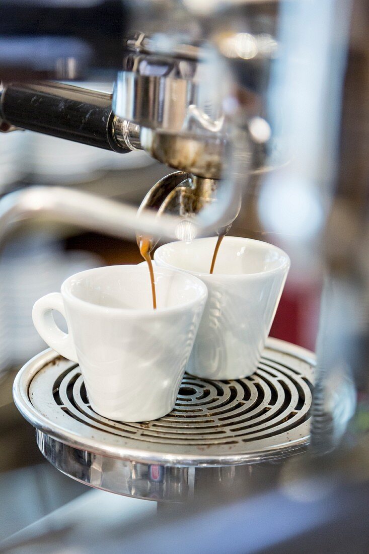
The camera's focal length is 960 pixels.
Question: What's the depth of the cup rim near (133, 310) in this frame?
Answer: 42.5 cm

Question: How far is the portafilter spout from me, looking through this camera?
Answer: 42.8 cm

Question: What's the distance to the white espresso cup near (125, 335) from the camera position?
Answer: 42.9 cm

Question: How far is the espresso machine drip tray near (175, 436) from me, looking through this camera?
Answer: 43.2 cm

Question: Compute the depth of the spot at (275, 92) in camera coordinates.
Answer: 37.8 cm

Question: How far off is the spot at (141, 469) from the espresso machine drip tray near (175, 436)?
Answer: 2.5 cm

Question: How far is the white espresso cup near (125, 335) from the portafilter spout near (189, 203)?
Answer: 6.5 cm

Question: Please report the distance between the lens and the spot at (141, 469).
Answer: 41.5 cm

